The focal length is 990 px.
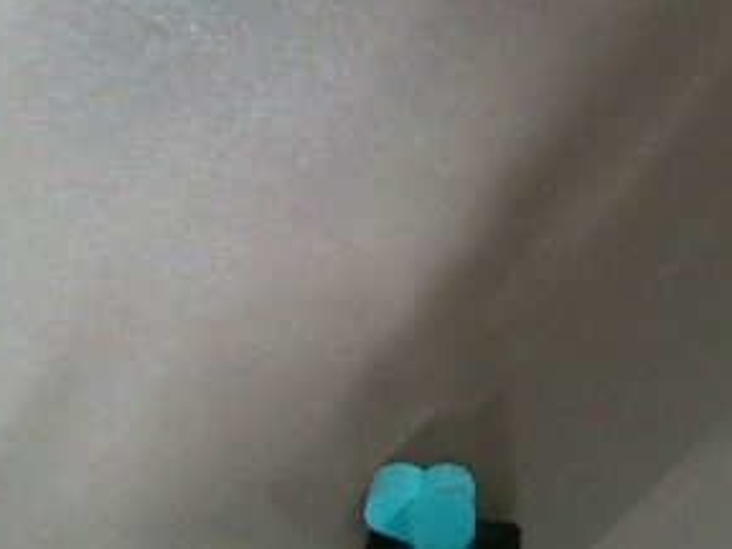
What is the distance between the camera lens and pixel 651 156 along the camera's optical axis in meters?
0.134

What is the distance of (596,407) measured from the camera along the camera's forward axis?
5.88 inches

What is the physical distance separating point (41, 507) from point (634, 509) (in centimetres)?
9.3

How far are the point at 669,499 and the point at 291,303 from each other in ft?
0.221

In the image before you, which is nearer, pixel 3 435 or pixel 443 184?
pixel 443 184

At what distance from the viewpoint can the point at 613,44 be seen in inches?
5.07

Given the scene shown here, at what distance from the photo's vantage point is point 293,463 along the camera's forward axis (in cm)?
15.7

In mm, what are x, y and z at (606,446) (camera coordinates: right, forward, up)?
(37, 152, -27)

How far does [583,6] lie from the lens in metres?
0.127

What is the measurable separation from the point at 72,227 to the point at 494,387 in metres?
0.065

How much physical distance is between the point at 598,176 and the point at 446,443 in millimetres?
48

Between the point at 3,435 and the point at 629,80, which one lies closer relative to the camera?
the point at 629,80

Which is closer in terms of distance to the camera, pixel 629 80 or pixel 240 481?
pixel 629 80

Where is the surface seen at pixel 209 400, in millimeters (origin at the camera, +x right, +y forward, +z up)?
(-23, 154, -19)

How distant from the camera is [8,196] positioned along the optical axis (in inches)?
5.70

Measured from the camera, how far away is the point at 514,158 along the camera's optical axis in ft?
0.446

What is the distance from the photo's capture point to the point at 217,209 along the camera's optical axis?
143 millimetres

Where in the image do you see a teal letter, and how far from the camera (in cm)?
(423,512), 15.2 cm
